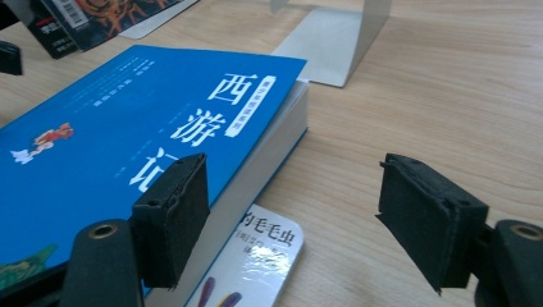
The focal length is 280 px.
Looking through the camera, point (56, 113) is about 18.4 centimeters away.
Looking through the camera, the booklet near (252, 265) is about 13.6 centimeters away.
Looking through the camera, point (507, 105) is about 19.2 centimeters away.
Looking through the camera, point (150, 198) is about 6.0 centimeters away.
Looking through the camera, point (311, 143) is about 19.5 centimeters away.
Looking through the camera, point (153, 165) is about 13.9 centimeters away.
